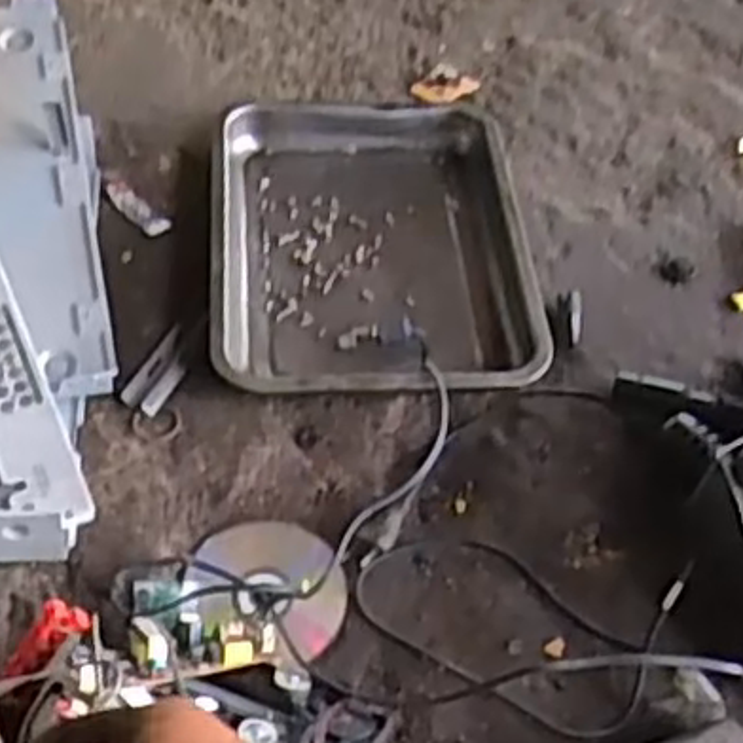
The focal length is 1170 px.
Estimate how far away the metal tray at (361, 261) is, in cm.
101.3
